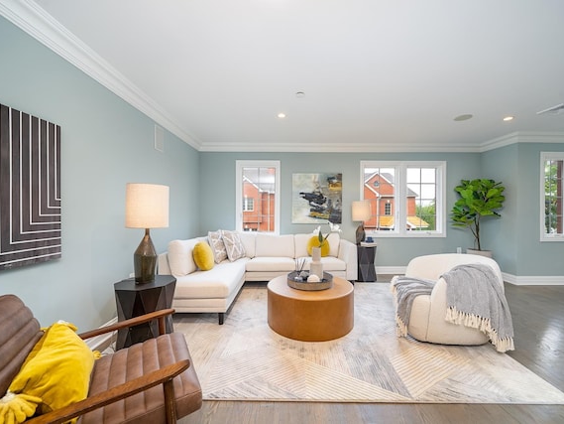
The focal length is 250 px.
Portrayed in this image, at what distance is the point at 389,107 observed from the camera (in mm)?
3179

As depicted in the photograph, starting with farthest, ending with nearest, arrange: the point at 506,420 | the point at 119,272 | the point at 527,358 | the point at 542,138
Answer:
the point at 542,138 > the point at 119,272 > the point at 527,358 > the point at 506,420

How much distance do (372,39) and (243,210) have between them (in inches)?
150

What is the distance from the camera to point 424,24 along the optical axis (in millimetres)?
1748

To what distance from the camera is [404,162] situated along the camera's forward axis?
4.97 meters

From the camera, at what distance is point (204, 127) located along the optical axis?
161 inches

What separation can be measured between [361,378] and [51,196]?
104 inches

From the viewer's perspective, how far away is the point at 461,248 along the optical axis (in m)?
4.91

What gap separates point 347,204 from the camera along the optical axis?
4.99 metres

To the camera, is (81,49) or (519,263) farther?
(519,263)

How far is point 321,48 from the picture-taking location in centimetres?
204

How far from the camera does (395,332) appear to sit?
254 centimetres

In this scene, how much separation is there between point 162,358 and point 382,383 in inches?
59.3

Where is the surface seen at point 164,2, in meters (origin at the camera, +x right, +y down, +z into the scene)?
(-0.75, -1.34, 1.63)

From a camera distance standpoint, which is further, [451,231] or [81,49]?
[451,231]

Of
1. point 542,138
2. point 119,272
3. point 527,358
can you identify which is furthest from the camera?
point 542,138

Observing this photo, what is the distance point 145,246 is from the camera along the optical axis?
88.1 inches

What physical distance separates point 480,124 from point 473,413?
153 inches

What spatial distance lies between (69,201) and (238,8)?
196cm

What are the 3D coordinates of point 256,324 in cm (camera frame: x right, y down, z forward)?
(-28, 123, 276)

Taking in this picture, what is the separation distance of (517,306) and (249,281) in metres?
3.82

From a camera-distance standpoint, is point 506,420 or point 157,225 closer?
point 506,420

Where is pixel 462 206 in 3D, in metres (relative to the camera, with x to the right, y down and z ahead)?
(3.50, -0.11, 4.73)
